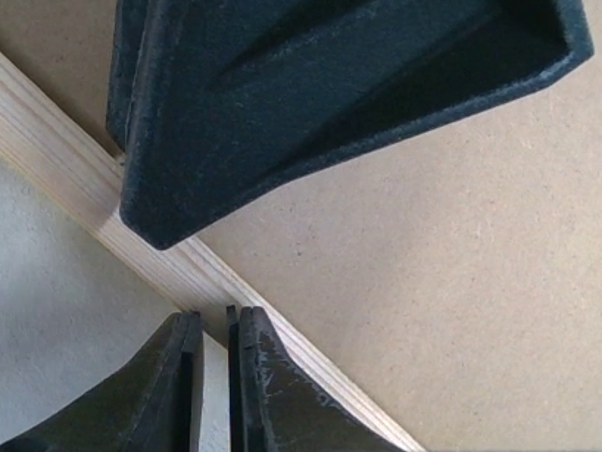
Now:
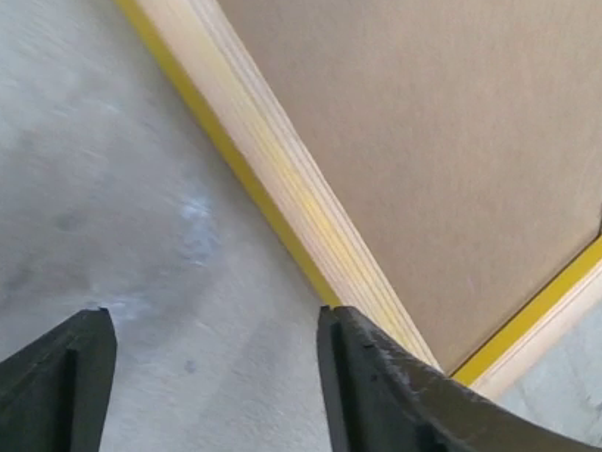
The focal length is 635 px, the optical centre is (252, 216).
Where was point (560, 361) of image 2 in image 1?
out of view
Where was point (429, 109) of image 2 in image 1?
out of view
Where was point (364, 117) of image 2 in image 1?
out of view
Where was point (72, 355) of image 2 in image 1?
on the gripper
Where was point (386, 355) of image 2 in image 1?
on the gripper
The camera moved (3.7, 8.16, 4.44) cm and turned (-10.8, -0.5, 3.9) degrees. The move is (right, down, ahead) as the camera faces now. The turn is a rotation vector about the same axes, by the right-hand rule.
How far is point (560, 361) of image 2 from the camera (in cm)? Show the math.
Match in image 1: out of view, so can't triangulate
Depth: about 24.9 cm
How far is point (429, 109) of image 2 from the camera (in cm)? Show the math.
Match in image 1: out of view, so can't triangulate
Depth: about 18.7 cm
